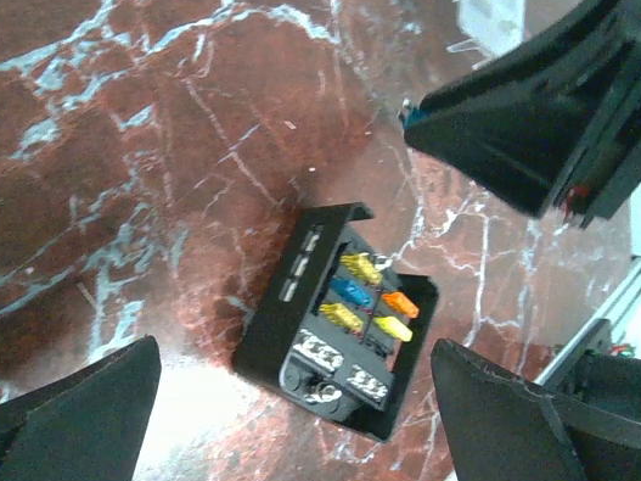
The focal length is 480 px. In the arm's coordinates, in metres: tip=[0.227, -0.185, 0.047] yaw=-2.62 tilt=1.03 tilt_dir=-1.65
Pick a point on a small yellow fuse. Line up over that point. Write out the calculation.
Small yellow fuse: pixel (359, 263)
Spot straight below the gripper: (186, 321)
Gap right in the picture: about 0.068 m
Gap up in the picture: about 0.022 m
Picture right, in the arm's axes = (cos(yaw), sin(yaw)) = (cos(-2.62), sin(-2.62)) = (-0.867, -0.498)
Picture up, in the arm's axes = (-sin(yaw), cos(yaw)) = (0.498, -0.867)
Move = gap right * picture right + gap up * picture up = 0.068 * (-0.867, -0.498) + 0.022 * (0.498, -0.867) = (-0.048, -0.053) m
Goal = tip + move = (0.227, -0.185) + (-0.048, -0.053) = (0.179, -0.238) m
Length of the move = sqrt((-0.048)^2 + (-0.053)^2) = 0.072 m
Already lined up (within 0.02 m)? 0.072 >= 0.02, so no
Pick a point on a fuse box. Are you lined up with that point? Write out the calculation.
Fuse box: pixel (335, 336)
Spot straight below the gripper: (186, 321)
Gap right in the picture: about 0.060 m
Gap up in the picture: about -0.010 m
Picture right, in the arm's axes = (cos(yaw), sin(yaw)) = (cos(-2.62), sin(-2.62)) = (-0.867, -0.498)
Picture up, in the arm's axes = (-sin(yaw), cos(yaw)) = (0.498, -0.867)
Move = gap right * picture right + gap up * picture up = 0.060 * (-0.867, -0.498) + (-0.010) * (0.498, -0.867) = (-0.057, -0.021) m
Goal = tip + move = (0.227, -0.185) + (-0.057, -0.021) = (0.170, -0.206) m
Length of the move = sqrt((-0.057)^2 + (-0.021)^2) = 0.061 m
Lined up (within 0.02 m)? 0.061 >= 0.02, so no
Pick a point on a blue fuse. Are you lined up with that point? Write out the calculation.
Blue fuse: pixel (348, 290)
Spot straight below the gripper: (186, 321)
Gap right in the picture: about 0.060 m
Gap up in the picture: about 0.010 m
Picture right, in the arm's axes = (cos(yaw), sin(yaw)) = (cos(-2.62), sin(-2.62)) = (-0.867, -0.498)
Picture up, in the arm's axes = (-sin(yaw), cos(yaw)) = (0.498, -0.867)
Move = gap right * picture right + gap up * picture up = 0.060 * (-0.867, -0.498) + 0.010 * (0.498, -0.867) = (-0.047, -0.039) m
Goal = tip + move = (0.227, -0.185) + (-0.047, -0.039) = (0.180, -0.224) m
Length of the move = sqrt((-0.047)^2 + (-0.039)^2) = 0.061 m
Lined up (within 0.02 m)? 0.061 >= 0.02, so no
